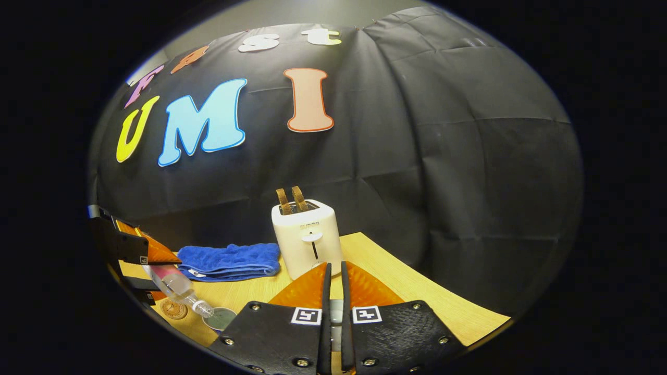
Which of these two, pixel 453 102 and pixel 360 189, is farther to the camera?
pixel 360 189

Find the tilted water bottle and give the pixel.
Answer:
[177, 286]

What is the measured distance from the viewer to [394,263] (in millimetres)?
308

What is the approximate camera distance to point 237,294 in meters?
0.233

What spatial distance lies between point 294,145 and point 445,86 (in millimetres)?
506

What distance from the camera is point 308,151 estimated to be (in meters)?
0.491

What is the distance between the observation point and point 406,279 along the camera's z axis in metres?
0.242

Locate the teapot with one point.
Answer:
[221,317]

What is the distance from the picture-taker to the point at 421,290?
0.203m

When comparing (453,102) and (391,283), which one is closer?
(391,283)

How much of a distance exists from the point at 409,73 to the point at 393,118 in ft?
0.698

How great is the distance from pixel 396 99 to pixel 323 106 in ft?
0.812

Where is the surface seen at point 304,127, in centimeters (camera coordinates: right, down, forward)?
(-8.9, -22.6, 47.9)

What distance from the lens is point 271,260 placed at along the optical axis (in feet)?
1.144

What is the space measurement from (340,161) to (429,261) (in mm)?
467

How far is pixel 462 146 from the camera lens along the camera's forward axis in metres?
0.312

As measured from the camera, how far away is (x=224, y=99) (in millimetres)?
364

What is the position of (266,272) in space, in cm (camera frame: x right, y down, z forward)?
(-14.2, 19.4, 29.4)
